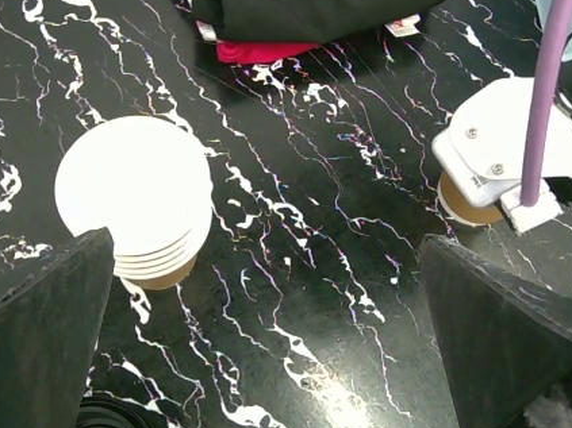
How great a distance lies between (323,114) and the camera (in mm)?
501

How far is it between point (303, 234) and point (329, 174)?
63 millimetres

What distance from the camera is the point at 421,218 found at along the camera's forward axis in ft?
1.549

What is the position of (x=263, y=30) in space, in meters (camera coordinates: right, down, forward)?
(-0.021, -0.166, 0.465)

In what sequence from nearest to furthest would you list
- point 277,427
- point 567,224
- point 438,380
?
point 277,427
point 438,380
point 567,224

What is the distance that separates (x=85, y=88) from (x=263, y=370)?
300 millimetres

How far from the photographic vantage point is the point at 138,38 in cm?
50.8

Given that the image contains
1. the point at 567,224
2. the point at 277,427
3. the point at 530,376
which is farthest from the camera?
the point at 567,224

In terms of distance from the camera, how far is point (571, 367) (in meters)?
0.078

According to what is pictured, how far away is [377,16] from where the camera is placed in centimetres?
49.5

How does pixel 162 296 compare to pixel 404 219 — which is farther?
pixel 404 219

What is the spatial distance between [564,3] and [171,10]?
1.450 ft

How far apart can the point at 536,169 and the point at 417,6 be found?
36.1 cm

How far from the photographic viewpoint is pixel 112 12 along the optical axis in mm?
517

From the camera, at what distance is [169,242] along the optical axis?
0.970ft

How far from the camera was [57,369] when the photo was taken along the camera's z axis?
111 mm

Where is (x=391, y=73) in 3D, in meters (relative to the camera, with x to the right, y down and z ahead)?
(0.107, -0.143, 0.527)

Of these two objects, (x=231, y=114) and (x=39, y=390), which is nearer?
(x=39, y=390)

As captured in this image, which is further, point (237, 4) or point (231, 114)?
point (231, 114)

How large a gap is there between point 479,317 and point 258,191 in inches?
14.18

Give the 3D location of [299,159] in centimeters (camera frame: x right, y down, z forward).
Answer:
(1.2, -5.0, 48.0)

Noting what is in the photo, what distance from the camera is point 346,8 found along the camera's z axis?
48.8 cm

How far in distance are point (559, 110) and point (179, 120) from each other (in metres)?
0.325
